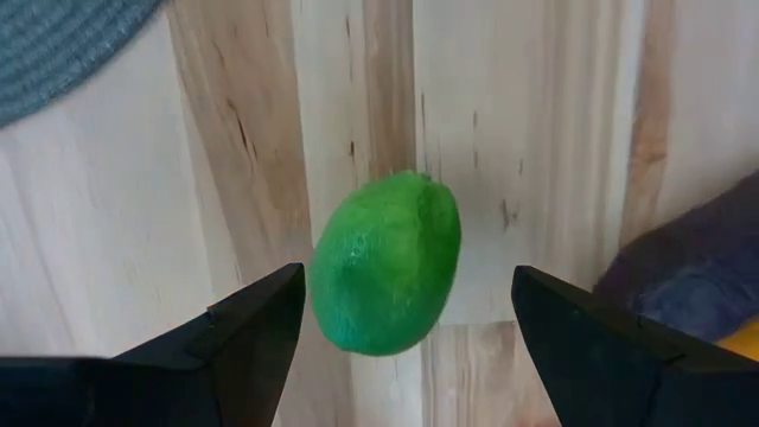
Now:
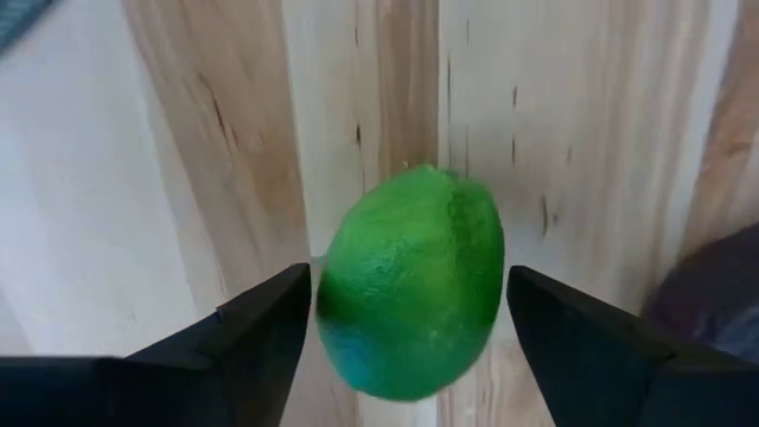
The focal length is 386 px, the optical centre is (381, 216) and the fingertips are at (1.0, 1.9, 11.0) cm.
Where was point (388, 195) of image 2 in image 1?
[375, 187]
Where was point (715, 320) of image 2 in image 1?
[641, 293]
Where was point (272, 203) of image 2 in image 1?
[282, 203]
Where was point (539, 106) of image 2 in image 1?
[495, 126]
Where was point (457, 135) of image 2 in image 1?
[431, 149]
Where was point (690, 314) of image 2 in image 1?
[624, 290]
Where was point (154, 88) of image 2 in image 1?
[192, 112]
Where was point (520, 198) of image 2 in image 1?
[484, 202]
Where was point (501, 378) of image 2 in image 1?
[476, 359]
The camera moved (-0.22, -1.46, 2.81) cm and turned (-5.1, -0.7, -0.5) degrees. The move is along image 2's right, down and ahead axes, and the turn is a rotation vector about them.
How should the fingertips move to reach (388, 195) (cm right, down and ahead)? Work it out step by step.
Same point in image 1: (375, 187)
Lens distortion: small
Without the rotation = (375, 187) rotated by (5.1, 0.7, 0.5) degrees = (380, 152)
Parallax in y = 152 − 195 = -43 px
Pixels from centre = 152 − 216 = -64 px
Depth = (focal length × move down − pixels from centre × move ahead) / parallax = (386 × (-1.46) − (-64) × 2.81) / (-43) = (-563.56 − (-179.84)) / (-43) = -383.72 / (-43) = 8.9 cm
Right of the camera = (x − centre x) × depth / focal length = (388 − 381) × 8.9 / 386 = 0.2 cm
Down from the camera = (y − centre y) × depth / focal length = (195 − 216) × 8.9 / 386 = -0.5 cm
Offset = (right, down, depth) − fingertips = (0.2, -0.5, 8.9) − (1.0, 1.9, 11.0) = (-0.8, -2.4, -2.1) cm
Is that point where the fingertips would close? no
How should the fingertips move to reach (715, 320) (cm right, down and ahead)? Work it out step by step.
Same point in image 1: (641, 293)
Lens distortion: small
Without the rotation = (641, 293) rotated by (5.1, 0.7, 0.5) degrees = (644, 261)
Parallax in x = 644 − 715 = -71 px
Pixels from centre = 644 − 381 = 263 px
Depth = (focal length × move right − pixels from centre × move ahead) / parallax = (386 × (-0.22) − 263 × 2.81) / (-71) = (-84.92 − 739.03) / (-71) = -823.95 / (-71) = 11.6 cm
Right of the camera ≈ 10.2 cm
Down from the camera ≈ 3.2 cm
Offset = (right, down, depth) − fingertips = (10.2, 3.2, 11.6) − (1.0, 1.9, 11.0) = (9.2, 1.3, 0.6) cm
Is that point where the fingertips would close? no
